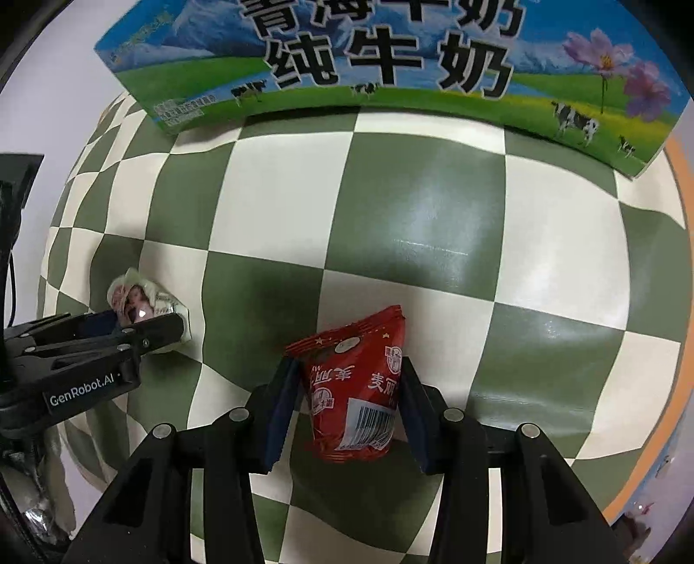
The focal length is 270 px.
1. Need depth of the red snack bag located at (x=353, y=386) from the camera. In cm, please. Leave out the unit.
9.4
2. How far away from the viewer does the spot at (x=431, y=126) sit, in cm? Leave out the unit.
11.1
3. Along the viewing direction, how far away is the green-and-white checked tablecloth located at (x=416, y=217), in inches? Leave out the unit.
4.4
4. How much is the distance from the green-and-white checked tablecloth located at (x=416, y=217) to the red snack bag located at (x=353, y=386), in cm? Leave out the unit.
7.5
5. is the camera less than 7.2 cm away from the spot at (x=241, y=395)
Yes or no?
no
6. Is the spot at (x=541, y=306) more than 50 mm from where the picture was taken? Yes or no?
yes
